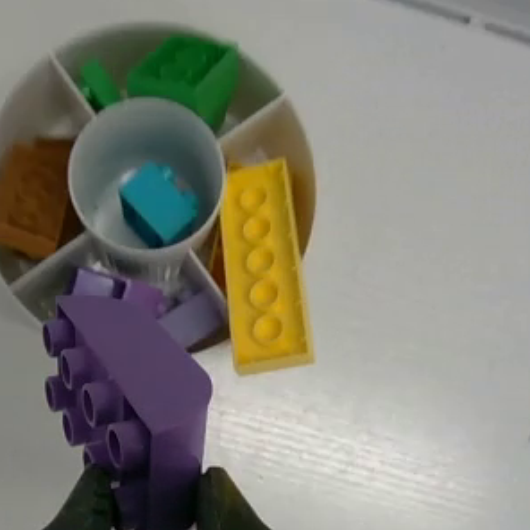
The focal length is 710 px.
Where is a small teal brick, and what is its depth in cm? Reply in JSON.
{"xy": [156, 201], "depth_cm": 30.6}
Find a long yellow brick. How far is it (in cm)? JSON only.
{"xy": [269, 269], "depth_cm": 29.6}
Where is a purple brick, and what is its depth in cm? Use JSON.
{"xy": [120, 387], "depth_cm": 13.5}
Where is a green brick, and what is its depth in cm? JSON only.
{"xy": [183, 67], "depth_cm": 29.3}
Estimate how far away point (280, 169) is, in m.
0.312
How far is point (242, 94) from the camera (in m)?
0.313
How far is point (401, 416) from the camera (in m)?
0.401
